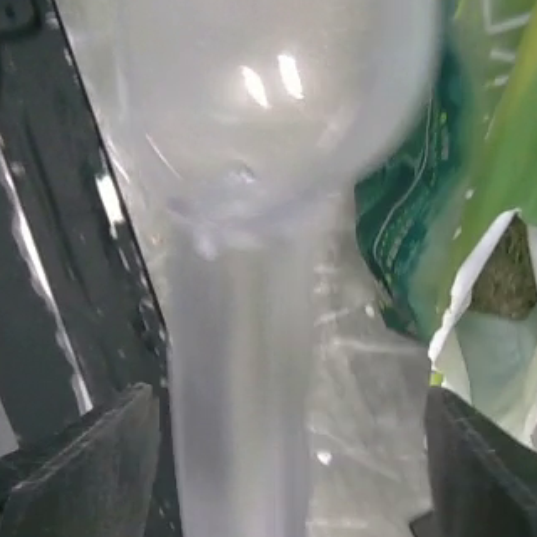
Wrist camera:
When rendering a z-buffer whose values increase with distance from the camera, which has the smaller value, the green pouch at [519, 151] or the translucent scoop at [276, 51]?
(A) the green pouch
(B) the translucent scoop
(B)

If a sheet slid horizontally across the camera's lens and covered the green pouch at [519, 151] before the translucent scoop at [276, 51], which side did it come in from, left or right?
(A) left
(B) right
(B)

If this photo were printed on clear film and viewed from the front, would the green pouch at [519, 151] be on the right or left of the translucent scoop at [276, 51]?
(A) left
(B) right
(B)

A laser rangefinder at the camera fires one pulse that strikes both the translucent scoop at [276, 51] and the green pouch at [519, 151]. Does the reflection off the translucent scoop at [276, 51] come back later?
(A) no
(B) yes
(A)

